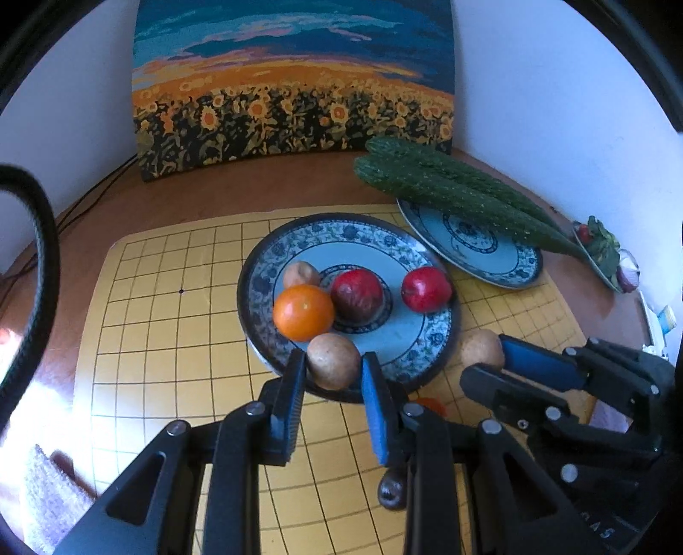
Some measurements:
Q1. How far is the red fruit near (425, 290) from where the picture was taken?
A: 0.150 m
B: 0.286 m
A1. A

Q2. Does the small brown round fruit near (333, 357) have a width larger than 0.055 m?
A: Yes
B: No
A2. B

